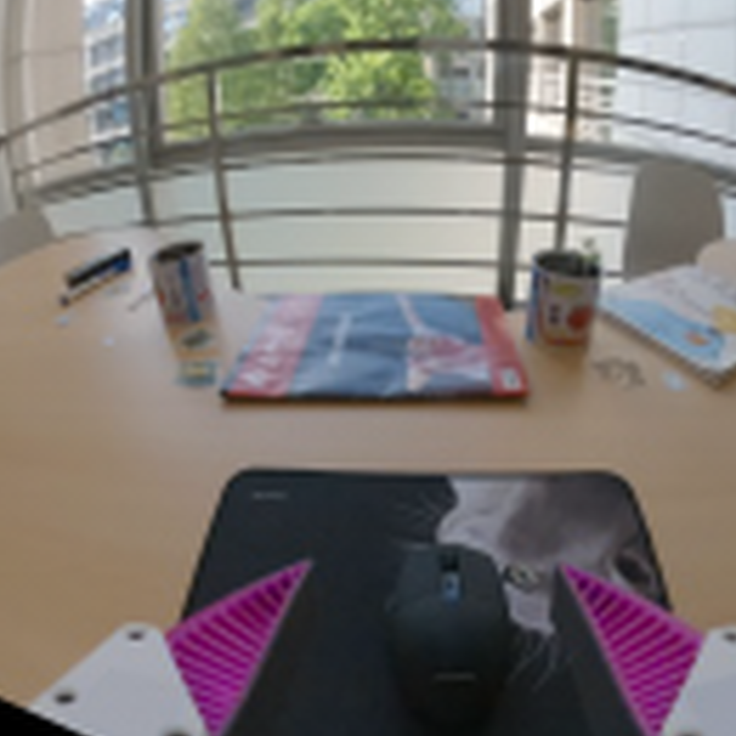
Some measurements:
Q: The mouse at pixel column 455, row 631 is how far from the camera? Tell me briefly.
A: Close to 20.7 cm.
Q: Estimate depth: the spot at pixel column 161, row 552. Tell me briefly.
A: That's 30.9 cm.
Q: Need to know how much deeper the spot at pixel column 167, row 76 is than the spot at pixel column 710, row 546. Tell me briefly.
A: Estimated 133.7 cm.
Q: Which has more distance from the camera: the spot at pixel column 387, row 365 or the spot at pixel column 410, row 274? Tell me briefly.
A: The more distant is the spot at pixel column 410, row 274.
Q: Which of these two is further from the camera: the spot at pixel column 472, row 416, the spot at pixel column 450, row 76? Tell me briefly.
A: It's the spot at pixel column 450, row 76.
Q: How far apart, point to point, are the spot at pixel column 161, row 552 and the spot at pixel column 472, row 416? Tell me briefly.
A: Straight line: 26.9 cm.
